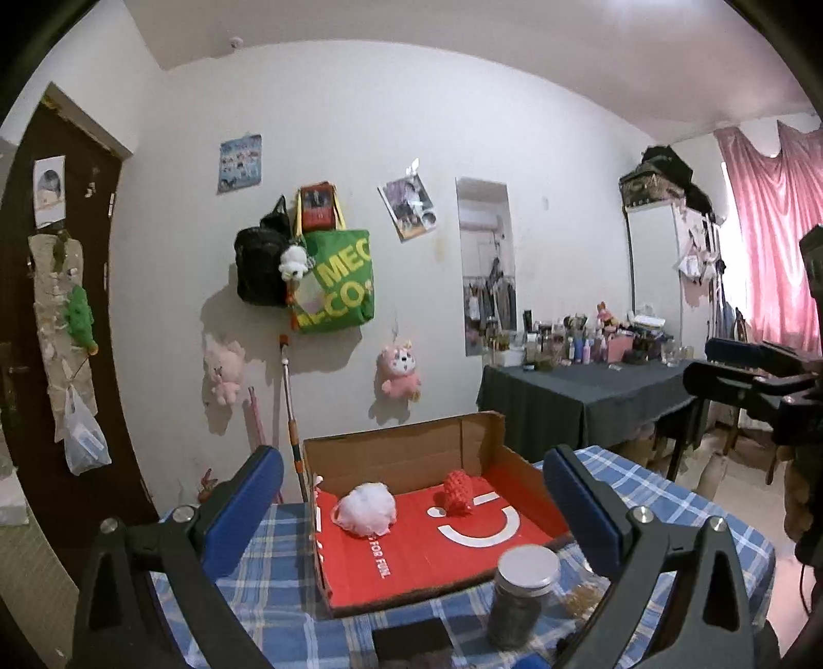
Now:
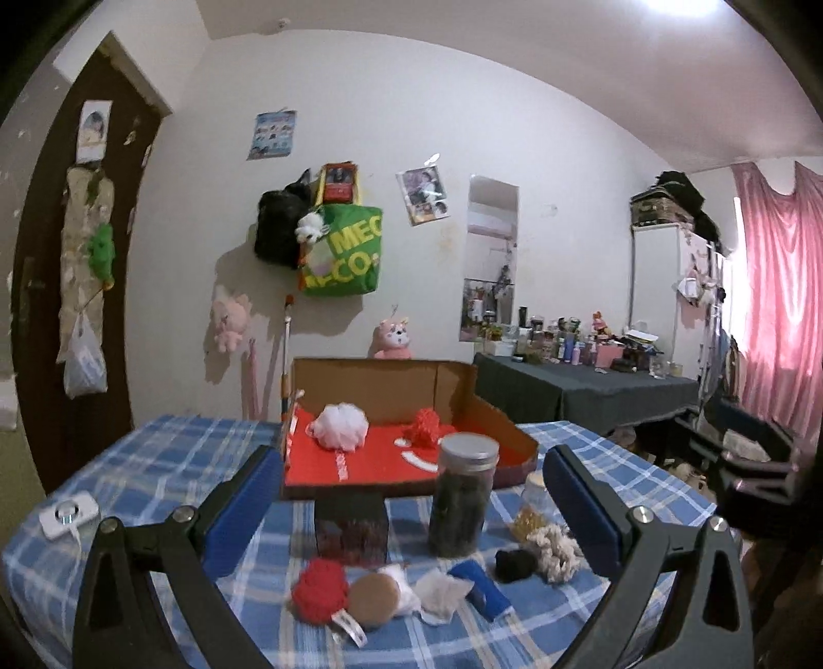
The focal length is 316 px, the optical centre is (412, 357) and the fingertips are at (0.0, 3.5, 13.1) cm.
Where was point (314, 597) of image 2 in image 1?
out of view
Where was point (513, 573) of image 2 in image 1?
[565, 647]
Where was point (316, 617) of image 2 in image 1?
out of view
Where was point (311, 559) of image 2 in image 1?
out of view
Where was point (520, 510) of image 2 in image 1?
[574, 591]
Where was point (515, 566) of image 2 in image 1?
[568, 643]
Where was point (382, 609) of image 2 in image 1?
out of view
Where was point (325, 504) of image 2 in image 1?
[386, 645]
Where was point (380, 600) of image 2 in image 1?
out of view
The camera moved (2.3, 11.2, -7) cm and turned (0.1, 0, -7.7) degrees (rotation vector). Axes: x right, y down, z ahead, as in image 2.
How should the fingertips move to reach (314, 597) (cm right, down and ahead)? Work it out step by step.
Match in image 1: out of view, so can't triangulate
Depth ~ 18.7 cm
Right of the camera ~ -7.7 cm
Down from the camera ~ 18.9 cm
Offset = (right, down, depth) - fingertips = (-7.7, 18.9, 18.7) - (0.0, 3.5, 13.1) = (-7.7, 15.4, 5.6) cm
Between the fingers? no
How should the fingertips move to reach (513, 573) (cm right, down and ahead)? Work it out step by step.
Match in image 1: (565, 647)
Lens distortion: too large to triangulate
Depth ~ 24.0 cm
Right of the camera ~ 9.7 cm
Down from the camera ~ 20.7 cm
Offset = (right, down, depth) - fingertips = (9.7, 20.7, 24.0) - (0.0, 3.5, 13.1) = (9.7, 17.2, 10.9) cm
Between the fingers? no
